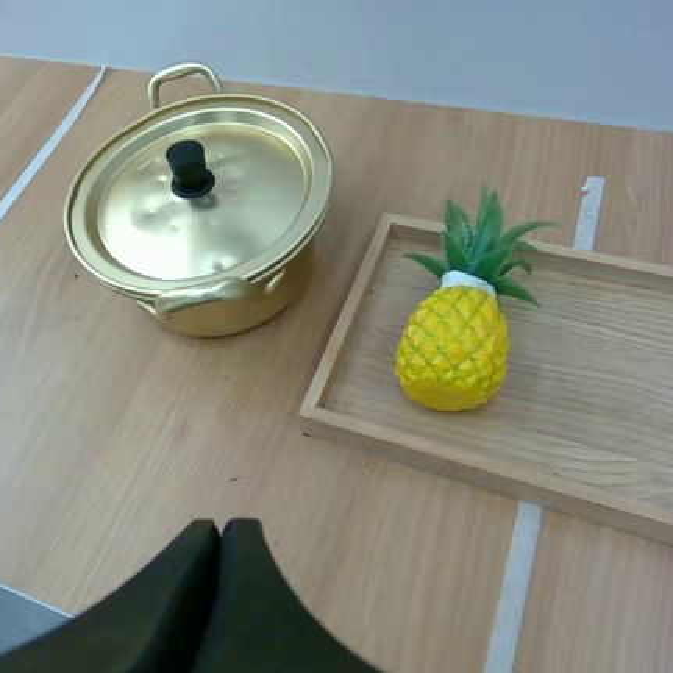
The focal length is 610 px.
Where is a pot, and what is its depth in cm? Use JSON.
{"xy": [197, 211], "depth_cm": 36.1}
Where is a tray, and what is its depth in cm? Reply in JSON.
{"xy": [662, 423], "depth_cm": 32.8}
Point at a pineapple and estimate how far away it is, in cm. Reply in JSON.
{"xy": [455, 342], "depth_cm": 30.4}
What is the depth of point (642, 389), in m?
0.34
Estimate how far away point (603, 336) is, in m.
0.36
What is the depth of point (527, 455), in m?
0.33
